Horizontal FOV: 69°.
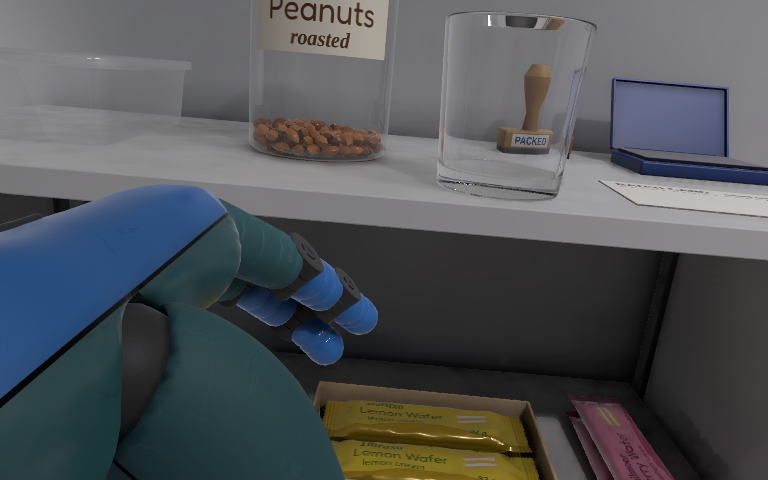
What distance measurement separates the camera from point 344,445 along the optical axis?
16.92 inches

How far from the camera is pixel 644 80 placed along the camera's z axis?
0.505 meters

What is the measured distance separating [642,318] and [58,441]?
65.4 cm

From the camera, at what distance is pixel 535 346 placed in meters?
0.638

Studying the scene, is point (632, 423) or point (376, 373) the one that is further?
point (376, 373)

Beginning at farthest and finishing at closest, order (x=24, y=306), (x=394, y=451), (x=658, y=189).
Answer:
(x=394, y=451) → (x=658, y=189) → (x=24, y=306)

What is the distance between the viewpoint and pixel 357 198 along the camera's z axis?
283mm

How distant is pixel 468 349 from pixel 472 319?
38mm

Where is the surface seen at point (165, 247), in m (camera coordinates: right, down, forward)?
(-0.038, 0.001, 0.098)

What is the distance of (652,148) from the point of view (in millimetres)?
500

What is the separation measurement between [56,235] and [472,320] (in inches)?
22.70

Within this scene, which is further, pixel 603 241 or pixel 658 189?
pixel 658 189

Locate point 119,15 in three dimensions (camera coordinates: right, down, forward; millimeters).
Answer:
(-260, -220, 549)

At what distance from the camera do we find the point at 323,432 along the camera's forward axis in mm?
95

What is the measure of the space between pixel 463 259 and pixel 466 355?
117 millimetres

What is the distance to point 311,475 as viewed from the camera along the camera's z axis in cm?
8.8

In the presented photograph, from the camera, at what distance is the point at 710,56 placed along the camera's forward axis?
54.5cm

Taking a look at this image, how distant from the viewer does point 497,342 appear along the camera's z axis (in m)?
0.638

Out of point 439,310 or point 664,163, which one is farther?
point 439,310

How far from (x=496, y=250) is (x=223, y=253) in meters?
0.516

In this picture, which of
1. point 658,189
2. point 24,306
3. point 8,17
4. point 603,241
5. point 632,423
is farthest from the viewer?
point 8,17

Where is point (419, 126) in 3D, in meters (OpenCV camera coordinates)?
(0.036, -0.116, 0.572)

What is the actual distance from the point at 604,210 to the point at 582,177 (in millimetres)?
112
